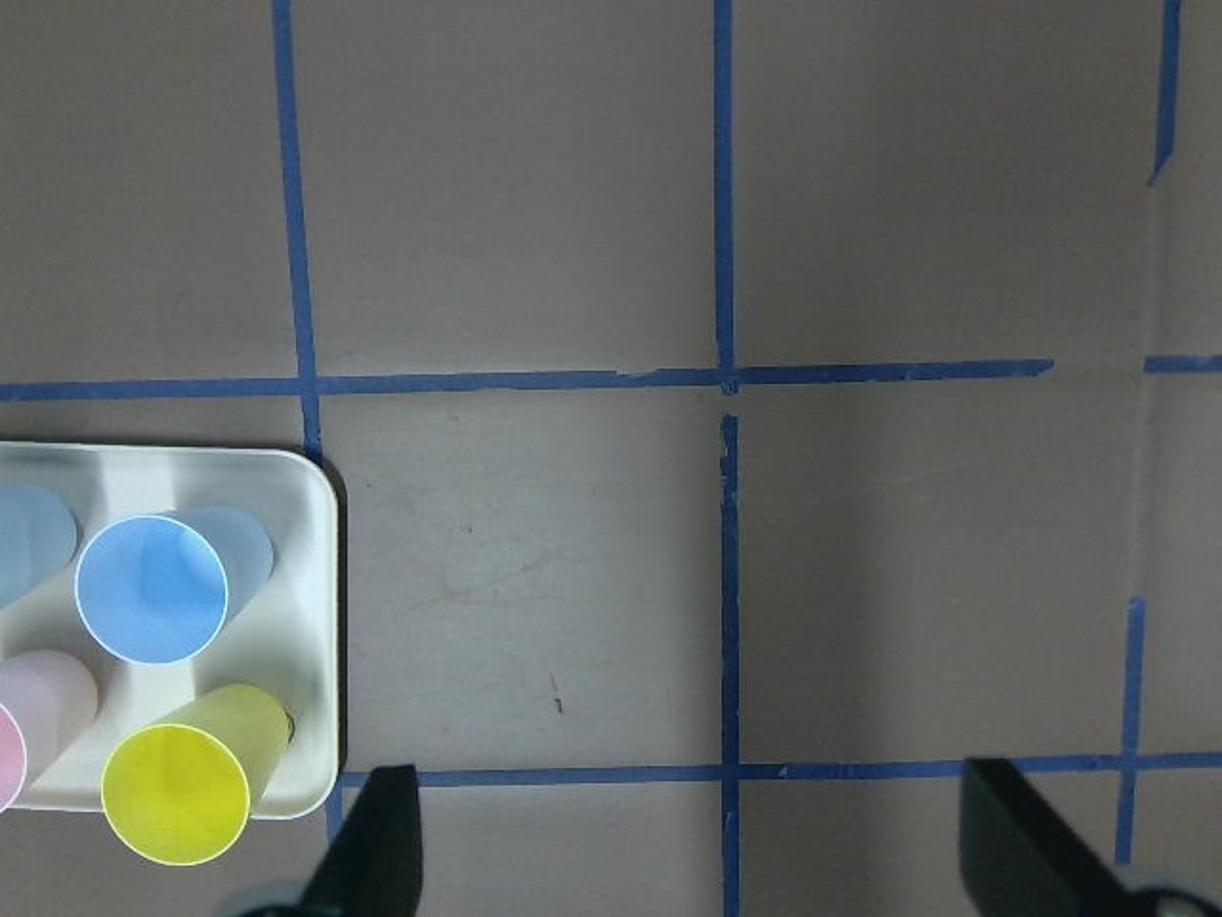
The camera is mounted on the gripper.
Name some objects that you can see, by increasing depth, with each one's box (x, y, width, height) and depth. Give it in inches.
1. blue plastic cup: [0, 485, 78, 123]; 18.8 in
2. pink plastic cup: [0, 650, 97, 162]; 18.9 in
3. blue plastic cup: [74, 506, 199, 159]; 19.3 in
4. yellow plastic cup: [101, 684, 191, 181]; 19.6 in
5. white tray: [0, 441, 342, 379]; 20.7 in

